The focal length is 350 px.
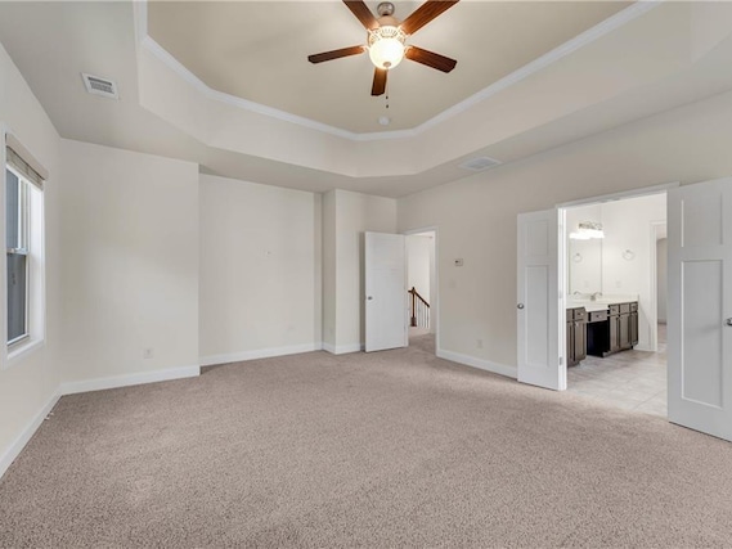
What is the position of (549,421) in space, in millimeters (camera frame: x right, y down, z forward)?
(1656, 1318, 3130)

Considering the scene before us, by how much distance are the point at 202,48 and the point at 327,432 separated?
11.4 ft

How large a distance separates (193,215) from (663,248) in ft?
39.0

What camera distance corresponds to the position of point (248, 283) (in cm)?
552

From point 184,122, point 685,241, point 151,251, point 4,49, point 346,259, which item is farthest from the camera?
point 346,259

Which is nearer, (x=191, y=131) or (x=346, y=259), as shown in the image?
(x=191, y=131)

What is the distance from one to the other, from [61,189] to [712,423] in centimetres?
660

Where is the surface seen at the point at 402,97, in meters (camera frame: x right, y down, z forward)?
(0.40, -1.98, 3.91)

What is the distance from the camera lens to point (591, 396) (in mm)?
3766

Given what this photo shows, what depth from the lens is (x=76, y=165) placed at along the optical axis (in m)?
3.97

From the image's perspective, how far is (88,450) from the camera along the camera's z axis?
8.69ft

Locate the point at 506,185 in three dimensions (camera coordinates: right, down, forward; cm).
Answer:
(184, -116, 457)

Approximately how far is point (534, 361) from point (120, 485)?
4.06 meters

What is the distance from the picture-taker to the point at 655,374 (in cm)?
456

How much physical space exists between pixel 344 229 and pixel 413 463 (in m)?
4.12

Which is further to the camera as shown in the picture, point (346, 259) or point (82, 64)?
point (346, 259)

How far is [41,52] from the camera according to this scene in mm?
2389

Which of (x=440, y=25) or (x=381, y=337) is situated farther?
(x=381, y=337)

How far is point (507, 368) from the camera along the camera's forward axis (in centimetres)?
455

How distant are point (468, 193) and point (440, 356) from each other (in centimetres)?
256

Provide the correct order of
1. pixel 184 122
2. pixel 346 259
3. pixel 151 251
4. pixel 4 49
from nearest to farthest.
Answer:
1. pixel 4 49
2. pixel 184 122
3. pixel 151 251
4. pixel 346 259

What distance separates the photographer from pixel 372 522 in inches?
73.0

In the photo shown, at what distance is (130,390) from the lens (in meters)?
4.03
